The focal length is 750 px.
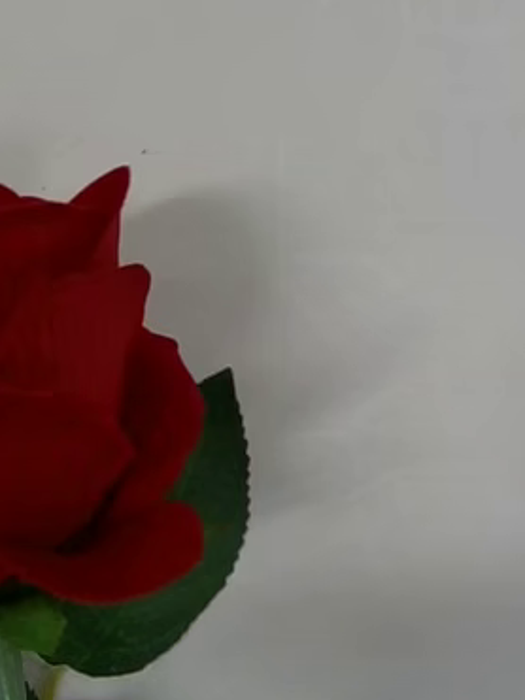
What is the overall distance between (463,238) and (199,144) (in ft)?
0.185

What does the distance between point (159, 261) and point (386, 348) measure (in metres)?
0.050

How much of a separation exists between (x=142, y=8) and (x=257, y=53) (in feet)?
0.078

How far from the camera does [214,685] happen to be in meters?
0.171

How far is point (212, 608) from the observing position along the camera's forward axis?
0.550 feet

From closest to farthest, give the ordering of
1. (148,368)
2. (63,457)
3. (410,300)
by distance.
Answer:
1. (63,457)
2. (148,368)
3. (410,300)

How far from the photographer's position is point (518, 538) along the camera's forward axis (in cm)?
16.3

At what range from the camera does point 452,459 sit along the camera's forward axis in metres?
0.160

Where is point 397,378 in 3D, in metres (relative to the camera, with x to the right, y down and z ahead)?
(0.028, 0.006, 0.157)

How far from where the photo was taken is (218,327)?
0.156m

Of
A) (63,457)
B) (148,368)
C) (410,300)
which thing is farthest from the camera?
(410,300)

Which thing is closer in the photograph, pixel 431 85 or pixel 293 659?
pixel 431 85

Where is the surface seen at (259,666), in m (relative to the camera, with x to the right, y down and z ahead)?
(-0.001, 0.074, 0.170)

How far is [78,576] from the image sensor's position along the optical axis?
10.2cm

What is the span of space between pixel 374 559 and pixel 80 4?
0.130m

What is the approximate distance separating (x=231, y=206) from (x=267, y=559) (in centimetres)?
7.8

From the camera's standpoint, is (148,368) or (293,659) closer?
(148,368)

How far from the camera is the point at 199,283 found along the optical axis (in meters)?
0.155

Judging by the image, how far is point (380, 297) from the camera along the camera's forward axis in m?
0.154

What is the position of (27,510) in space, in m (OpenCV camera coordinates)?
(-0.033, 0.022, 0.101)

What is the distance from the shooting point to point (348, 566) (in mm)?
165

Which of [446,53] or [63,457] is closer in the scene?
[63,457]

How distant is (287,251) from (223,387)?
3.1 centimetres
